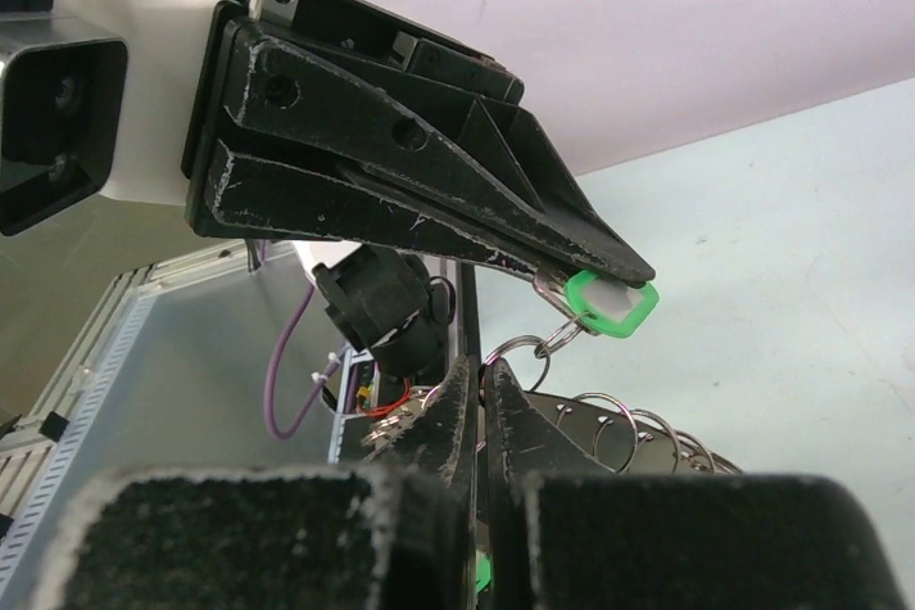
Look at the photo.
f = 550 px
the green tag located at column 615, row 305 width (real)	1.6 cm
